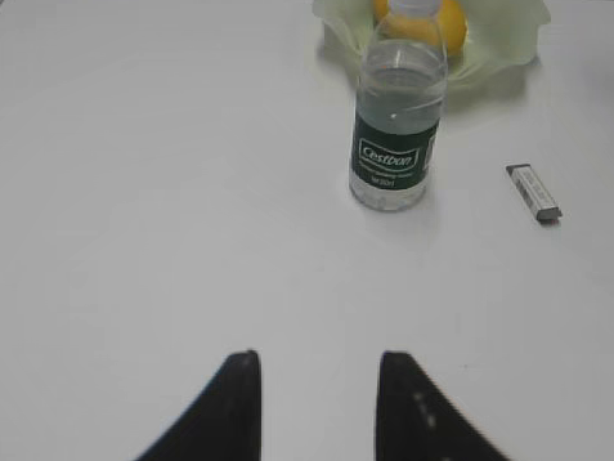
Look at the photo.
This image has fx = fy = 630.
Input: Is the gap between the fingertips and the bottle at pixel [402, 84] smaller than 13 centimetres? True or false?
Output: False.
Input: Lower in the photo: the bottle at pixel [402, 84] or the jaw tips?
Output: The jaw tips.
